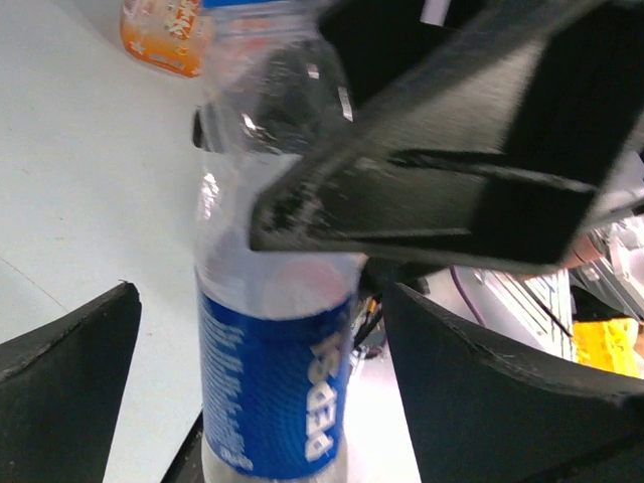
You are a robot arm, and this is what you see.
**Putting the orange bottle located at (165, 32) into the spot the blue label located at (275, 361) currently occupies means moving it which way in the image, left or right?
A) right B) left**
A)

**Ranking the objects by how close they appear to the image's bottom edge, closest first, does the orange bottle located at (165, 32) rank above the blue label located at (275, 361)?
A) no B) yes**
A)

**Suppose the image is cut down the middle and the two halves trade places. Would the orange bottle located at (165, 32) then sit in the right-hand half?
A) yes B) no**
A)

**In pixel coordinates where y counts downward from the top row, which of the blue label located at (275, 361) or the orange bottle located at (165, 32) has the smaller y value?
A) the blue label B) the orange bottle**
B)

